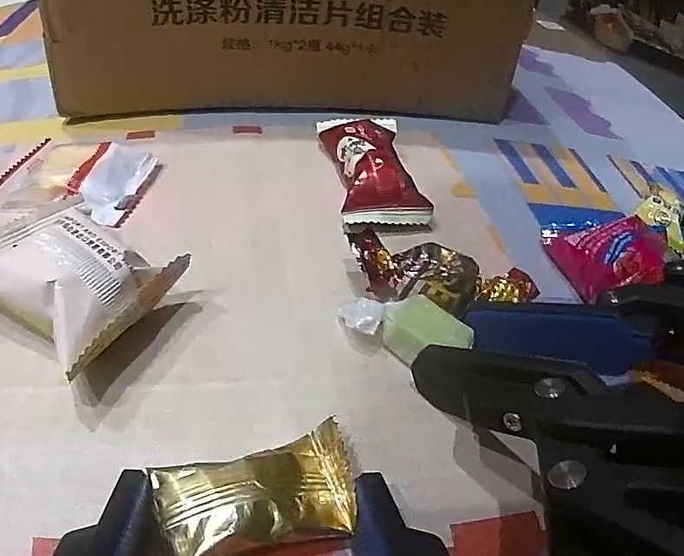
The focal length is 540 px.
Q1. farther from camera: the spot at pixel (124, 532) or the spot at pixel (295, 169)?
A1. The spot at pixel (295, 169).

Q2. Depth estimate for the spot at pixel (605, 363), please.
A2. About 5.1 inches.

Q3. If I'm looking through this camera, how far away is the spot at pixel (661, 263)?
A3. About 6.1 inches.

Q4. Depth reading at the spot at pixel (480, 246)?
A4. About 7.9 inches.

